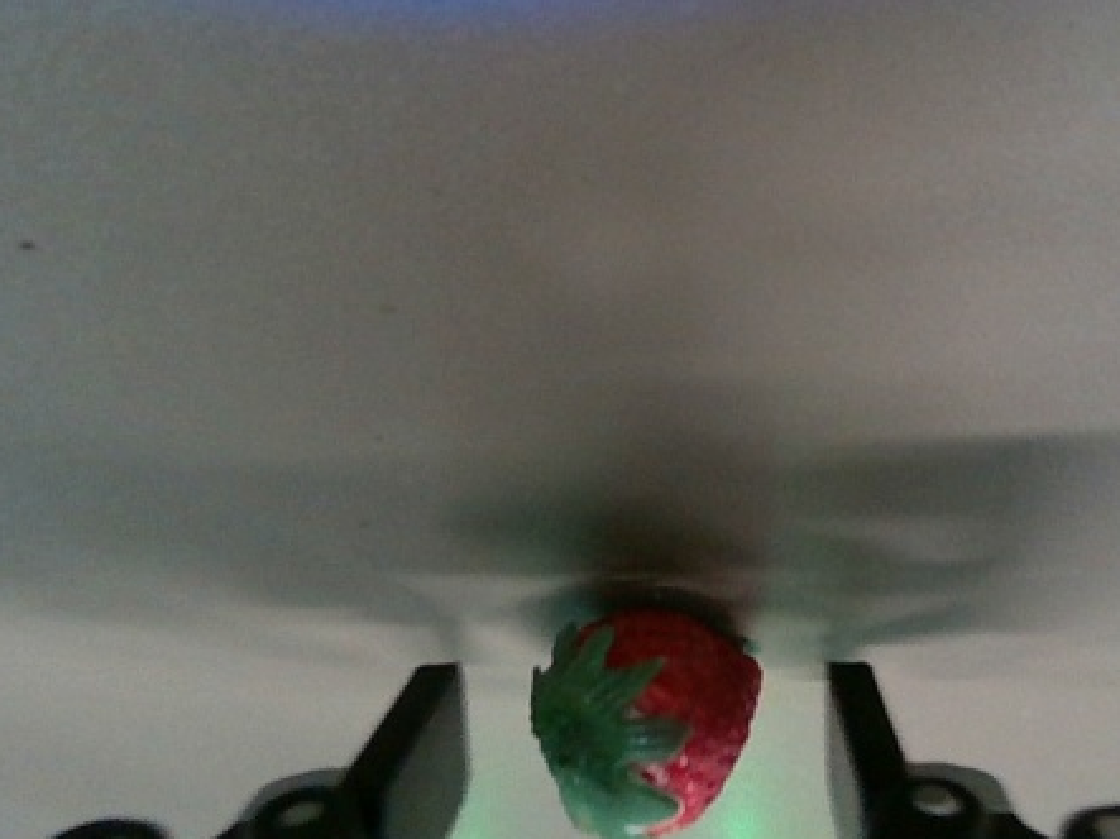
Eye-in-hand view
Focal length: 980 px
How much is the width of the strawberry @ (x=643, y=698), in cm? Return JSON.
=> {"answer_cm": 3.1}
